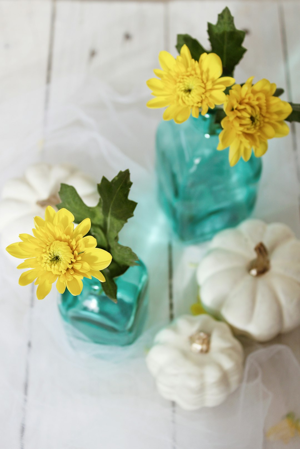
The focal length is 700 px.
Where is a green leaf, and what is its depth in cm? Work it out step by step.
Location: (106, 222)
Endpoints: (98, 184), (116, 301)
Apparent span = sqrt((116 - 98)^2 + (301 - 184)^2) = 118 px
Physical span: about 7.1 cm
Distance = focal length * physical span / apparent span = 700 * 7.1 / 118 = 42.1 cm
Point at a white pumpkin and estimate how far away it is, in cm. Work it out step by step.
Location: (195, 361)
Endpoints: (151, 348), (240, 376)
Apparent span = sqrt((240 - 151)^2 + (376 - 348)^2) = 93 px
Physical span: about 6.6 cm
Distance = focal length * physical span / apparent span = 700 * 6.6 / 93 = 49.7 cm
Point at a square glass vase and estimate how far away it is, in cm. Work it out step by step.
Location: (202, 179)
Endpoints: (172, 120), (222, 228)
Apparent span = sqrt((222 - 172)^2 + (228 - 120)^2) = 119 px
Physical span: about 9.3 cm
Distance = focal length * physical span / apparent span = 700 * 9.3 / 119 = 54.7 cm
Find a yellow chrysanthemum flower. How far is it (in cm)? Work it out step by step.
Location: (59, 254)
Endpoints: (7, 248), (110, 259)
Apparent span = sqrt((110 - 7)^2 + (259 - 248)^2) = 104 px
Physical span: about 5.7 cm
Distance = focal length * physical span / apparent span = 700 * 5.7 / 104 = 38.4 cm
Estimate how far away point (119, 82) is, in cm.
63.2
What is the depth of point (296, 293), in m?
0.506
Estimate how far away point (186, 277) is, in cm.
56.7
